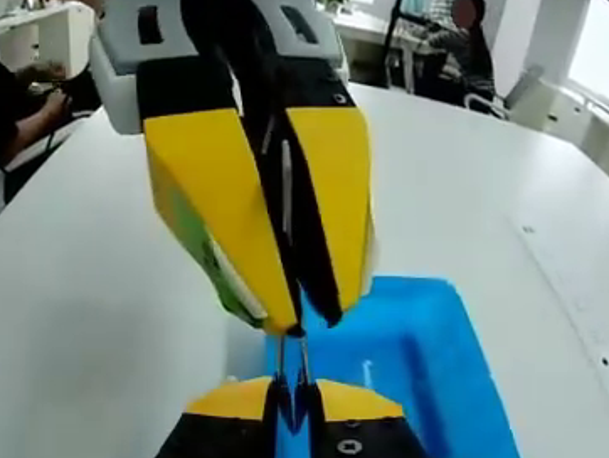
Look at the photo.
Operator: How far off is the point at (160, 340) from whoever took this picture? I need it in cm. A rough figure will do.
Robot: Roughly 21 centimeters.
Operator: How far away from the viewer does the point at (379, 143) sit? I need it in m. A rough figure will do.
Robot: About 0.49 meters from the camera.
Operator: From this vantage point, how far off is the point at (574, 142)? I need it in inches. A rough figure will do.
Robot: Looks like 90 inches.
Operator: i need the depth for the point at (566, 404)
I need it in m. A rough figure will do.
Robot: Looks like 0.20 meters.
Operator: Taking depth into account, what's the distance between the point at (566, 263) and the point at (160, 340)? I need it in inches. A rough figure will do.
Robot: Straight line: 17 inches.
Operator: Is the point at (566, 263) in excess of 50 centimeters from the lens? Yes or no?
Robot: no
